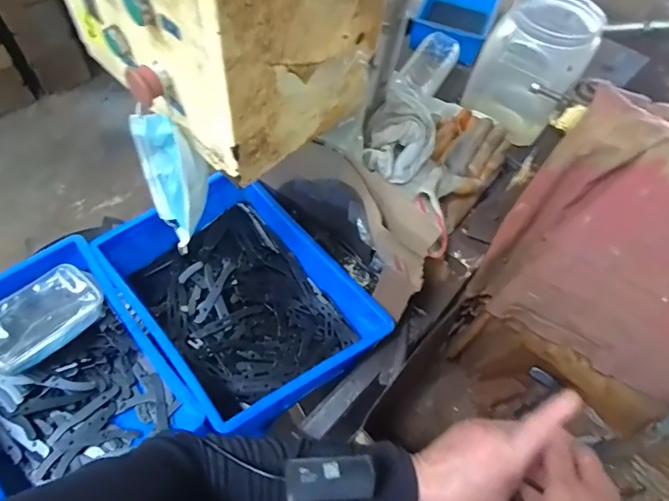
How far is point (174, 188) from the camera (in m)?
0.521
